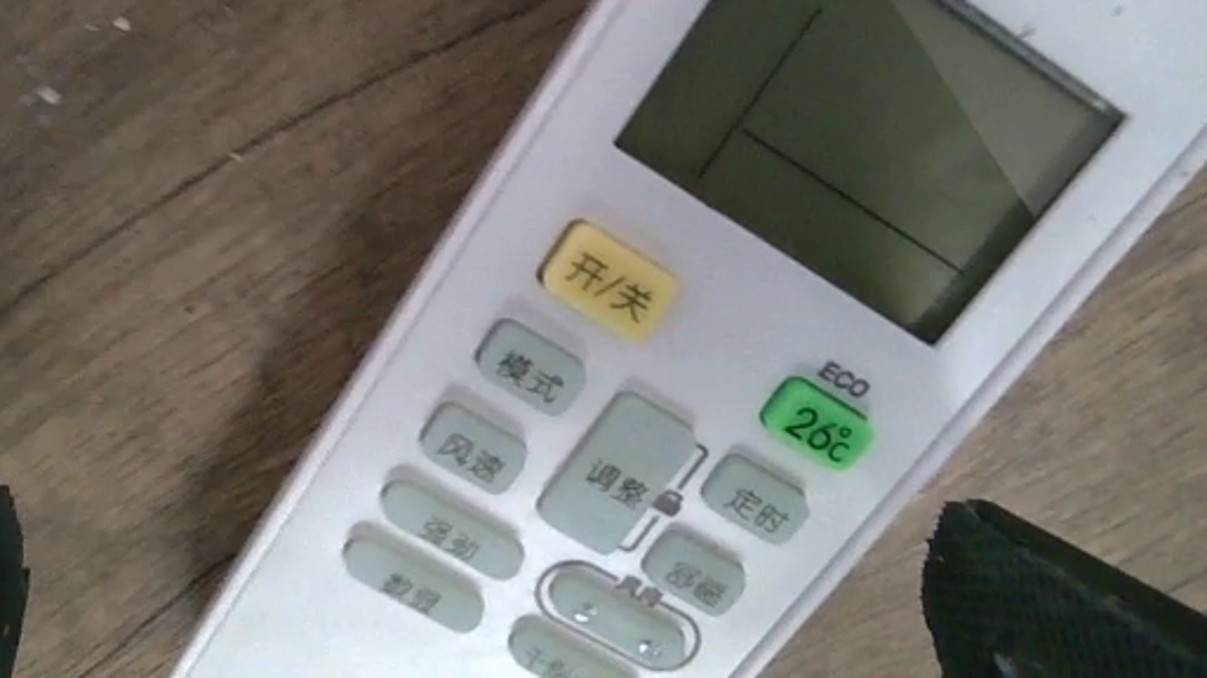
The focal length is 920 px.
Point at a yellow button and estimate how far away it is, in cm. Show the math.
Pixel: (608, 281)
Edges: (553, 248), (661, 314)
Apparent span = √((661 - 553)² + (314 - 248)²) = 127 px
Actual span ≈ 1.2 cm
Distance from the camera = focal length · actual span / apparent span = 920 · 1.2 / 127 = 8.7 cm
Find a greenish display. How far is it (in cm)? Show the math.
Pixel: (843, 109)
Edges: (702, 13), (1025, 233)
Apparent span = √((1025 - 702)² + (233 - 13)²) = 391 px
Actual span ≈ 3.8 cm
Distance from the camera = focal length · actual span / apparent span = 920 · 3.8 / 391 = 8.9 cm
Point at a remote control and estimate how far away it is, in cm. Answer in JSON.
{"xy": [895, 69], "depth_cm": 8.2}
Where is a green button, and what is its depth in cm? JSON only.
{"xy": [805, 417], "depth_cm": 8.9}
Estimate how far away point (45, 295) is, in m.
0.108
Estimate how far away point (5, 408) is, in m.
0.112
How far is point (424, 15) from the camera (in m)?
0.098
